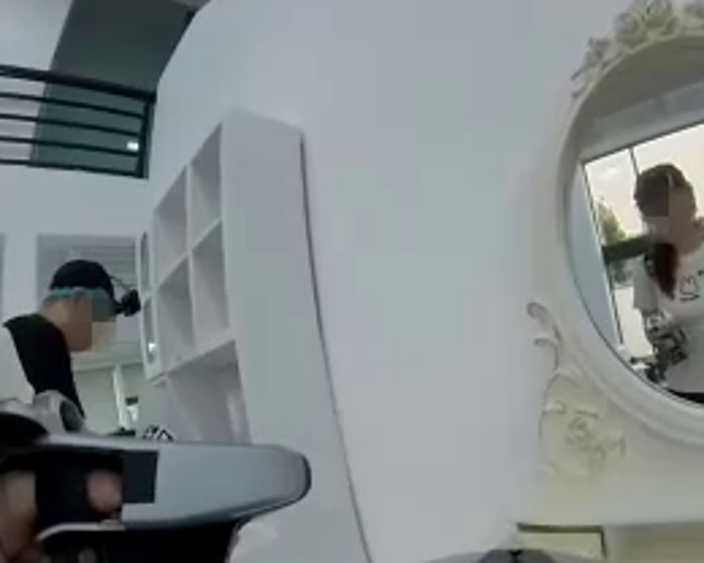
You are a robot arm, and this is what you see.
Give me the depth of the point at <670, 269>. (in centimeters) approximately 47 cm
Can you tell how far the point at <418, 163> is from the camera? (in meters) approximately 0.92 m
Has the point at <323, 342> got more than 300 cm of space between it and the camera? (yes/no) no
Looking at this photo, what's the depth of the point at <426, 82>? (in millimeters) approximately 922 mm
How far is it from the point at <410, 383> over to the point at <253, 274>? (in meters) approximately 0.50 m
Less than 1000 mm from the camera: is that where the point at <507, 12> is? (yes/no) yes
